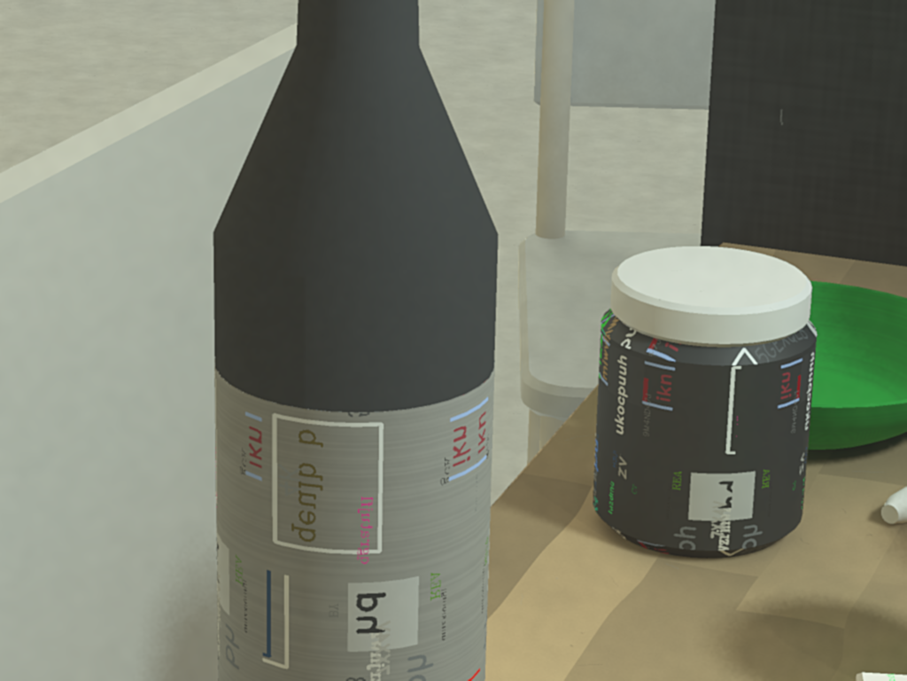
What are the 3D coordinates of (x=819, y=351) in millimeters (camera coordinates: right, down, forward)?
(161, 5, 1075)

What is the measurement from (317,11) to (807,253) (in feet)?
2.16

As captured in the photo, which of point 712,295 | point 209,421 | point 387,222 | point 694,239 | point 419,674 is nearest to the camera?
point 387,222

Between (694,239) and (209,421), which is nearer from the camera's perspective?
(209,421)

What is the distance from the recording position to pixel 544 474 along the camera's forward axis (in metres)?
0.97

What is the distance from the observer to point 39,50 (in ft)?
15.88

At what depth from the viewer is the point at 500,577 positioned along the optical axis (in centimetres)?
88.0

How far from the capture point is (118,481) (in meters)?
1.05

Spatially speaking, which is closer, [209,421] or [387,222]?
[387,222]

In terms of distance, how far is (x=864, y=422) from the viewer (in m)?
0.96

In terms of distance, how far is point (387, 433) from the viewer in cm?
63.0

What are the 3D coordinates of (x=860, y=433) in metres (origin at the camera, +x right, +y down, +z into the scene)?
(0.161, 0.037, 0.964)

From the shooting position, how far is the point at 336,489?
2.081 feet

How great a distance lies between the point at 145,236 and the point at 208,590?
201 mm

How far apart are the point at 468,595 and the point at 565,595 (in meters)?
0.21

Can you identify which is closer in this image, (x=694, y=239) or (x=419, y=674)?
(x=419, y=674)

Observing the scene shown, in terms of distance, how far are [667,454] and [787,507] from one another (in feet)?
0.18

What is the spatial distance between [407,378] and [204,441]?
0.51 meters

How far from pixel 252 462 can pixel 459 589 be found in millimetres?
67

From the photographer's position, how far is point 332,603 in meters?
0.65

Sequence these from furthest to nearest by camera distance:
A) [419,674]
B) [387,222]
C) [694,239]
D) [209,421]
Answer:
[694,239], [209,421], [419,674], [387,222]

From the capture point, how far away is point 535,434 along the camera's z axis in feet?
7.75

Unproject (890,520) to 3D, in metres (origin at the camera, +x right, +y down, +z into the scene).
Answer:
(0.166, 0.068, 0.926)
